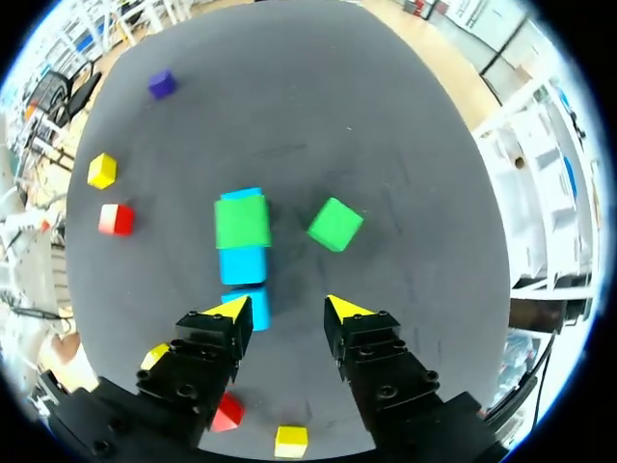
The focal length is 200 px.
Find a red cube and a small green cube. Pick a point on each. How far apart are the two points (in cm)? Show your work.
Red cube: at (122, 217), depth ≈ 15.5 cm
Small green cube: at (335, 226), depth ≈ 14.9 cm
Difference in the image plane ≈ 20.9 cm
Depth difference = 15.5 - 14.9 = 0.6 cm
Total distance = √(difference in the image plane² + depth difference²) = √(20.9² + 0.6²) = 20.9 cm
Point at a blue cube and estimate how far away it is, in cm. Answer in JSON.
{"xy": [257, 294], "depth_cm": 13.8}
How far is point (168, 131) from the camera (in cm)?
19.2
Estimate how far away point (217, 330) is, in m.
0.066
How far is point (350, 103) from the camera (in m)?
0.202
